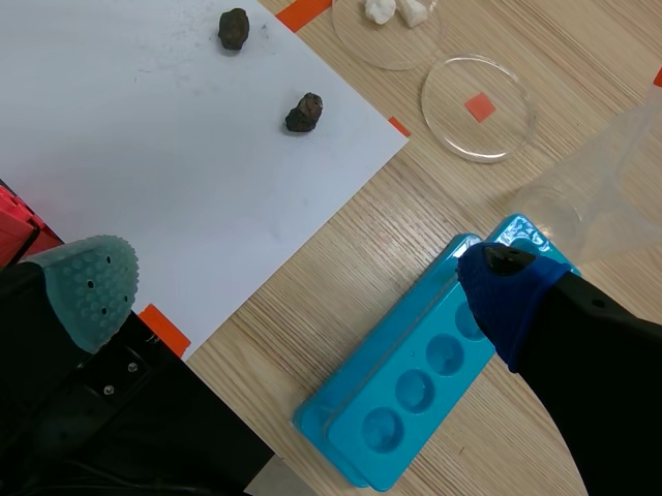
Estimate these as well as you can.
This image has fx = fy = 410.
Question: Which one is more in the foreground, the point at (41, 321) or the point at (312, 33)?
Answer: The point at (41, 321)

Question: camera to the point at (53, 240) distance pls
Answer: ~23.8 centimeters

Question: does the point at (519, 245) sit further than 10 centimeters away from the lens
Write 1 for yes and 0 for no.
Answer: 1

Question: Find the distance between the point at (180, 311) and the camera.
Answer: ~24.5 centimeters

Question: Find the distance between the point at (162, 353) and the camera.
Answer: ~23.7 centimeters

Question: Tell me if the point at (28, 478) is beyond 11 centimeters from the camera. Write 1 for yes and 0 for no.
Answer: 1

